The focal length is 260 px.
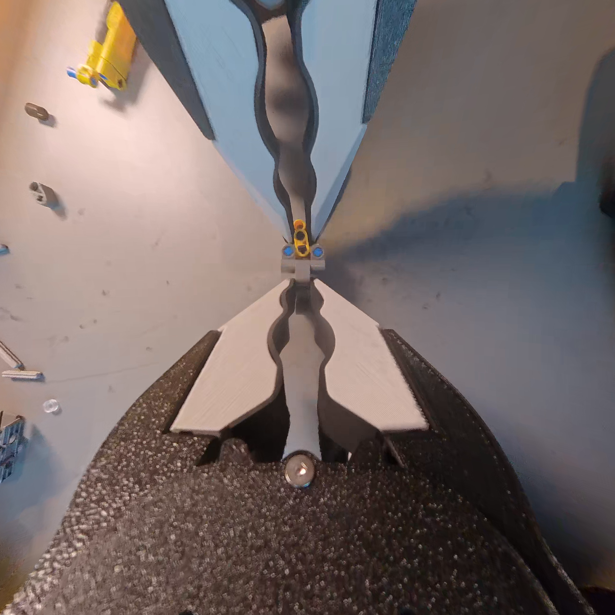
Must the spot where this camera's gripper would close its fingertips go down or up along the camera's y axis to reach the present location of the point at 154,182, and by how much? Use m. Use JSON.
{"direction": "up", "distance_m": 0.066}

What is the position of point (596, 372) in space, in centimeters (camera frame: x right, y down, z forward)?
(17.1, 3.8, 15.3)

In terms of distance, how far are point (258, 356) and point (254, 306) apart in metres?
0.03

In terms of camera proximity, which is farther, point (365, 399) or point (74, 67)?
point (74, 67)

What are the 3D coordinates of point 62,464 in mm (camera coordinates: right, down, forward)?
(-165, 106, 174)

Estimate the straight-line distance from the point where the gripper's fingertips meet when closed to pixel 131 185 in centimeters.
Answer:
13.1

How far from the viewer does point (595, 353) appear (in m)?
0.15

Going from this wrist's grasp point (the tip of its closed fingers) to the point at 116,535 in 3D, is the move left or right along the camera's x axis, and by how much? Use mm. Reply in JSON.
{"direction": "left", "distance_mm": 32}

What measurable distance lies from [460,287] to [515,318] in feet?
0.12

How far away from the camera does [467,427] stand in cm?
6.4

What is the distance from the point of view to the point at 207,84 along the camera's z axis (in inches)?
3.58

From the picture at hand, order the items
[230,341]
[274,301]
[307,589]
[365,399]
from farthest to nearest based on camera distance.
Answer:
[274,301], [230,341], [365,399], [307,589]

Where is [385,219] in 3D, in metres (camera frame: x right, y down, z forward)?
(0.048, -0.054, 0.158)

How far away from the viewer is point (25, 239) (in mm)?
171

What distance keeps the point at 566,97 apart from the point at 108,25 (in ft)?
0.88

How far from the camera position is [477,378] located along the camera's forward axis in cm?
15.7

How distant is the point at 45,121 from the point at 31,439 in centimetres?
21.1

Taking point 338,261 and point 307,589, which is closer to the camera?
point 307,589

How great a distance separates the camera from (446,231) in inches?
6.13

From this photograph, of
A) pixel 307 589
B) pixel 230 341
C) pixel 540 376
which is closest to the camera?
pixel 307 589

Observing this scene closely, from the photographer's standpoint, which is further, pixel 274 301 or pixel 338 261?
pixel 338 261

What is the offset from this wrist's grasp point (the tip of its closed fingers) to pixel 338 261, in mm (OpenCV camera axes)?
(19, -14, 8)

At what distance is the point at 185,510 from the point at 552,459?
0.686ft

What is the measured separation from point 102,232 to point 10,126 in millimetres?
93

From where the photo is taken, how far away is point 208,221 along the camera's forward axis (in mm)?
164

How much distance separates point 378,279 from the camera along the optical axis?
159 millimetres

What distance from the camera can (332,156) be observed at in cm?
11.2
